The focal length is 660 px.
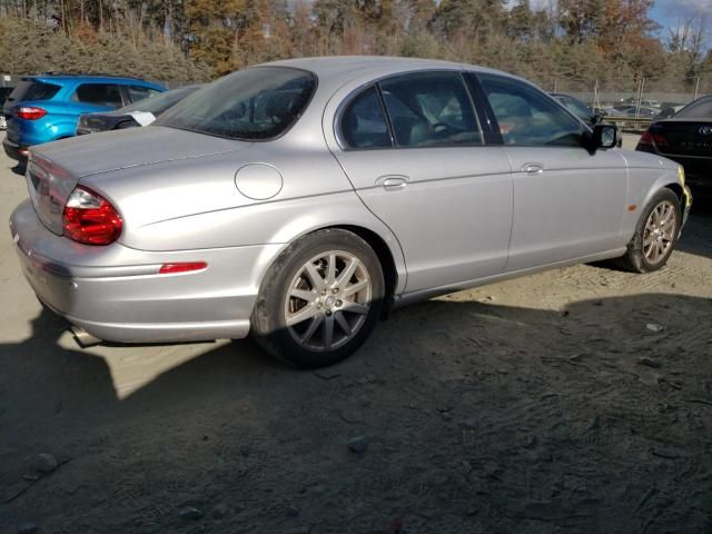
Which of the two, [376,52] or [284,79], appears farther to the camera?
[376,52]

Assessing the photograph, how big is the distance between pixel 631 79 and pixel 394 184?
3365cm

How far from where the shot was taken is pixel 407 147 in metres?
3.66

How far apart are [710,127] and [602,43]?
62.4 m

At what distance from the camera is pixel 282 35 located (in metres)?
59.9

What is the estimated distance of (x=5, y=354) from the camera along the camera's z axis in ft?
11.8

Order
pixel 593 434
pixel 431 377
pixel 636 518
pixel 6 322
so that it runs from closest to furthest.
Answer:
pixel 636 518 < pixel 593 434 < pixel 431 377 < pixel 6 322

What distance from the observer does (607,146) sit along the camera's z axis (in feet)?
15.1

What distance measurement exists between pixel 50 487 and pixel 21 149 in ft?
27.4

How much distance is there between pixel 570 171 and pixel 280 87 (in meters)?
1.99

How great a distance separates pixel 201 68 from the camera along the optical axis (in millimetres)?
51281

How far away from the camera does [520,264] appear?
13.9 feet

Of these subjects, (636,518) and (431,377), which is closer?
(636,518)

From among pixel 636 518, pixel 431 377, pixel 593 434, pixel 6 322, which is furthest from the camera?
pixel 6 322

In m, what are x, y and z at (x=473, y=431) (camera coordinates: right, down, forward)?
(0.52, 0.73, 2.91)

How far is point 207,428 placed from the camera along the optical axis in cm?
291

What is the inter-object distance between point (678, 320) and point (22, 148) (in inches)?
352

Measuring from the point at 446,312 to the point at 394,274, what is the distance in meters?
0.87

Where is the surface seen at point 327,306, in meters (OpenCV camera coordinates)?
(-0.15, 0.21, 3.43)

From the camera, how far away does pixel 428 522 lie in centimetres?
232

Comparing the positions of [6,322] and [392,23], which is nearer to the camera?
[6,322]

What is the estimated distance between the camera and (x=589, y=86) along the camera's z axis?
3481 cm

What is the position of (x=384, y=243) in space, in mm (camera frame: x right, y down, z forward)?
(153, -129, 3537)
